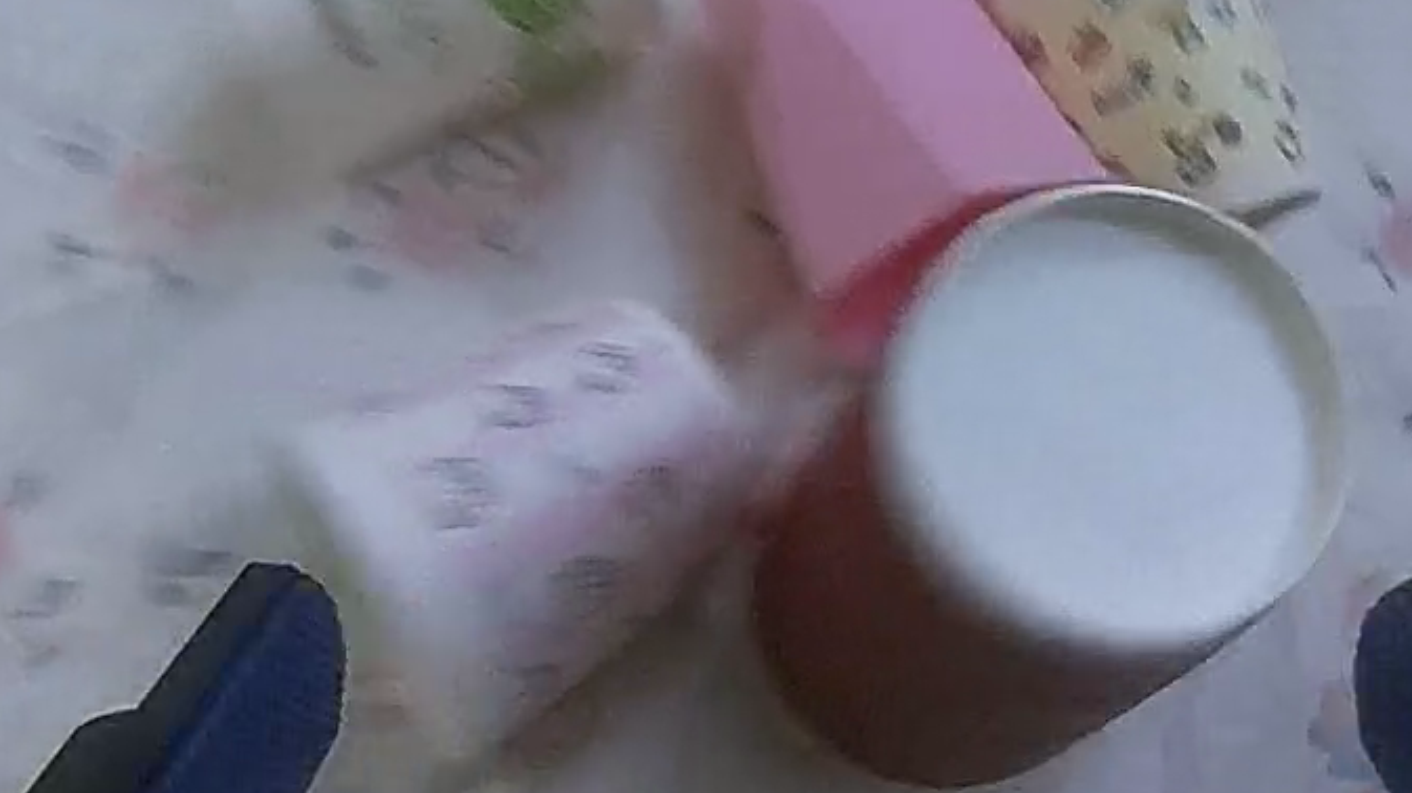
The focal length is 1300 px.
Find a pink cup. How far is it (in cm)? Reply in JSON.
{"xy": [878, 95], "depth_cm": 24.4}
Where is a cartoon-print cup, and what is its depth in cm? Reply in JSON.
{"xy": [1152, 32], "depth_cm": 25.7}
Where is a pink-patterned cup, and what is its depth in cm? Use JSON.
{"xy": [521, 519], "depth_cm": 19.8}
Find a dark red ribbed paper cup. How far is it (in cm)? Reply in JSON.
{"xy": [1008, 540], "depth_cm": 14.1}
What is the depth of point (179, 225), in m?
0.265
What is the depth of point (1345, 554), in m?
0.274
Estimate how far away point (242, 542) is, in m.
0.236
